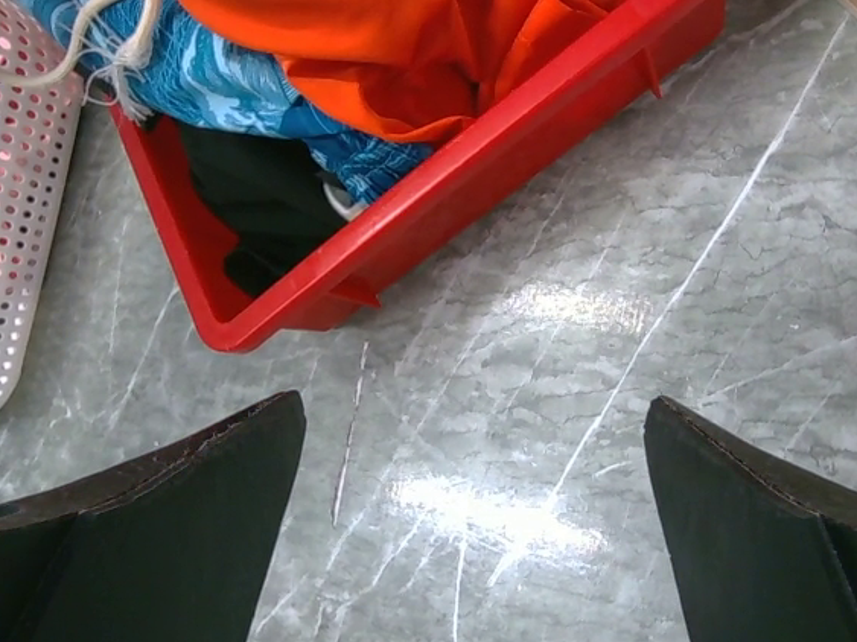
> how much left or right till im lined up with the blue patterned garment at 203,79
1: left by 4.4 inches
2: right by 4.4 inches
1
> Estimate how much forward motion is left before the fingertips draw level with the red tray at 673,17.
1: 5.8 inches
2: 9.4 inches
1
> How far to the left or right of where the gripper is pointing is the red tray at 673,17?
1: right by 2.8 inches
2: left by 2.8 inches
1
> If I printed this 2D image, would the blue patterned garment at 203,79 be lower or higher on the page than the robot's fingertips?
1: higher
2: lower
1
